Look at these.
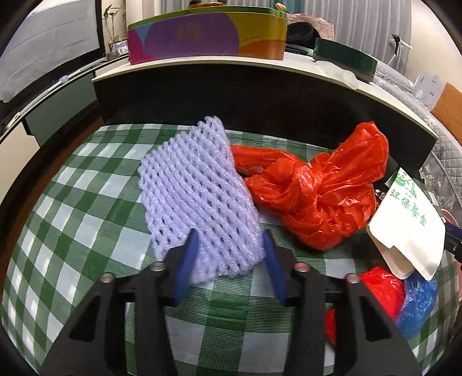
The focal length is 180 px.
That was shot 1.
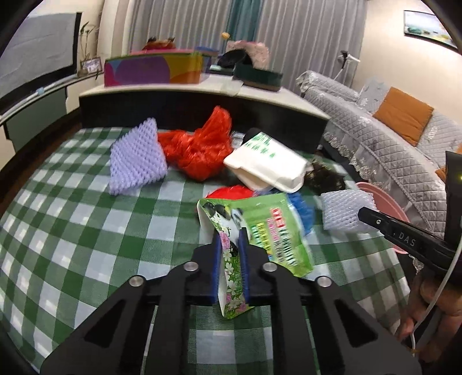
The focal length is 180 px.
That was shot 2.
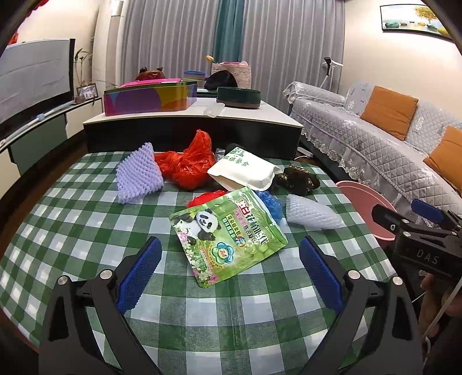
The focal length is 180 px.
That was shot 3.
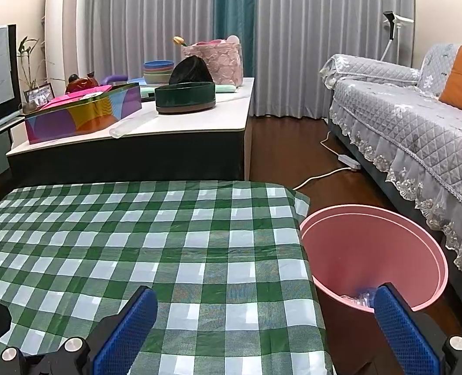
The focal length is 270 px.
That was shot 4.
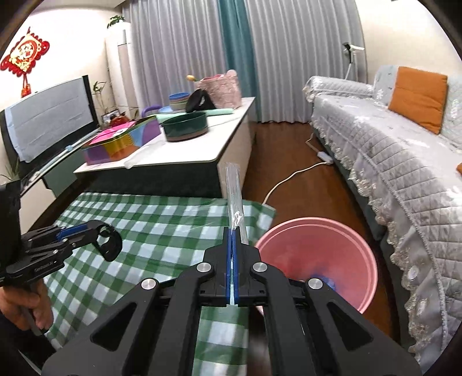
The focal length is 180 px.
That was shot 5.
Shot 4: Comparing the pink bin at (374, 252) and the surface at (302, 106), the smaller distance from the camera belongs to the pink bin at (374, 252).
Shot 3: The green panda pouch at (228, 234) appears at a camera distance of 21.4 centimetres.
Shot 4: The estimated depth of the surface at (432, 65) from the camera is 131.9 centimetres.
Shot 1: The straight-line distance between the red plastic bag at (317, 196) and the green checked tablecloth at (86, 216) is 21.2 centimetres.
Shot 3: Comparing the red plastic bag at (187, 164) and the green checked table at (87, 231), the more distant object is the red plastic bag.
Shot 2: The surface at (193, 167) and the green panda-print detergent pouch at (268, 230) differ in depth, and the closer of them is the green panda-print detergent pouch at (268, 230).
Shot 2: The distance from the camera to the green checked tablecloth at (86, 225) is 15.7 centimetres.
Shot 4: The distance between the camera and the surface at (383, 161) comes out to 91.0 centimetres.
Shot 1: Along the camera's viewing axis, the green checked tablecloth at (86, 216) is 13.9 centimetres out.
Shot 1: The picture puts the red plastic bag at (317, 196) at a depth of 10.9 centimetres.
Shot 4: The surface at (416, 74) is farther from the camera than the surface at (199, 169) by 99.4 centimetres.
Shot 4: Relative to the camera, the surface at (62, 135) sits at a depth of 50.2 centimetres.
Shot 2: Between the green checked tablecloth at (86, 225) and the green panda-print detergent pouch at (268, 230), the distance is 21.0 centimetres.
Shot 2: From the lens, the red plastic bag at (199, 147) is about 23.3 centimetres away.
